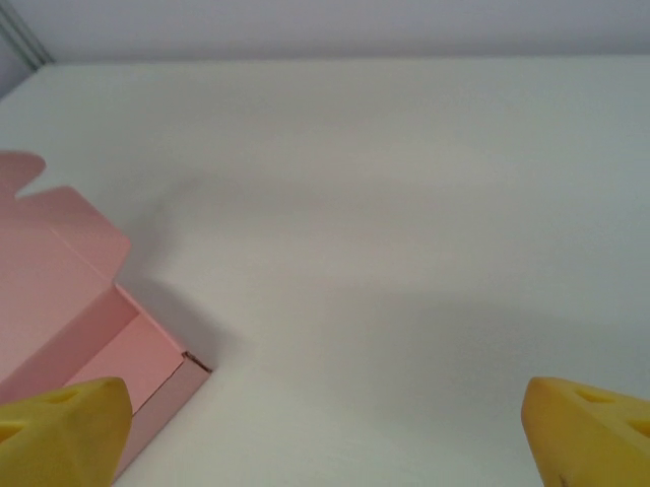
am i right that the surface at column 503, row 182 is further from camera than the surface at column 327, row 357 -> Yep.
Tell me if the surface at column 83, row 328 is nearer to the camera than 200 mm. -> Nope.
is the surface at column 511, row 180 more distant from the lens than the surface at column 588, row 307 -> Yep.
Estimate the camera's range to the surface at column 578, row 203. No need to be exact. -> 316 mm.
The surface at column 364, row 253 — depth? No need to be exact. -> 332 mm.
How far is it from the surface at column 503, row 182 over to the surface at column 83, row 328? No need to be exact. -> 367 mm.
